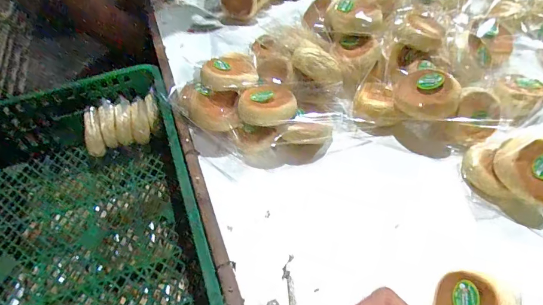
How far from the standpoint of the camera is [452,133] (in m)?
0.58

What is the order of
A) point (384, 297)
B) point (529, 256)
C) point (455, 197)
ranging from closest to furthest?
point (384, 297)
point (529, 256)
point (455, 197)

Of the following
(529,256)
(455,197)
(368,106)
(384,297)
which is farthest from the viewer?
(368,106)

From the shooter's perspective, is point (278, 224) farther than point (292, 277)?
Yes

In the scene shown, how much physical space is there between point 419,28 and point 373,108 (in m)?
0.18

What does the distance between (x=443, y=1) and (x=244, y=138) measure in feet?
1.82

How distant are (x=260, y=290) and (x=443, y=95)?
0.39 meters

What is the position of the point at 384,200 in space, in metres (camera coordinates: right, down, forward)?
(0.168, 0.071, 0.533)

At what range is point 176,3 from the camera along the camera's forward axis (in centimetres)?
91.7

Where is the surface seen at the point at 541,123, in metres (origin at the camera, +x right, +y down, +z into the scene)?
(0.458, -0.049, 0.607)

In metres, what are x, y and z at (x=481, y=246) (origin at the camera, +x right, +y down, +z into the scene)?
(0.271, 0.122, 0.463)

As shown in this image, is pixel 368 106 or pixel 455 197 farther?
pixel 368 106

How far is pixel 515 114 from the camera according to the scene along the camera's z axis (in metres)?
0.56

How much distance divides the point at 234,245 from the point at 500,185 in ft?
1.26

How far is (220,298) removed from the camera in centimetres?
45.4

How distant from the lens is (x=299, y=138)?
0.58m

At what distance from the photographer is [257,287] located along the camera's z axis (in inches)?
17.95

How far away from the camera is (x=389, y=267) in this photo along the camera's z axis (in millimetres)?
463

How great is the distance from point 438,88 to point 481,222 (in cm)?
20.5

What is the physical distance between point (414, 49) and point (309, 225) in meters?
0.37

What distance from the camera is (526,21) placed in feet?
2.43

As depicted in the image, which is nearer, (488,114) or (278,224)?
(278,224)

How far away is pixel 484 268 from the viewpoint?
1.440 ft
